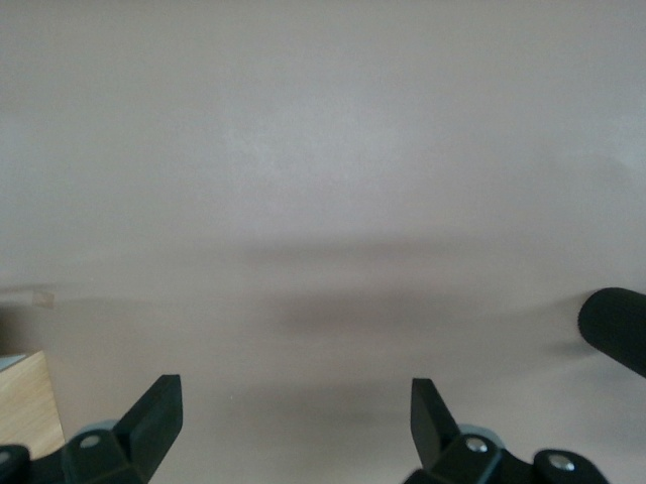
How much extra depth does the spot at pixel (354, 366) have over the spot at pixel (437, 414), in cm? No need to be exact. Number only. 44
how far the spot at pixel (515, 322) from the spot at pixel (354, 366)
Answer in cm. No need to be exact. Number only. 24
Estimate how far from the lens the spot at pixel (601, 417) is. Answer in cm. No need to be exact. Number only. 58
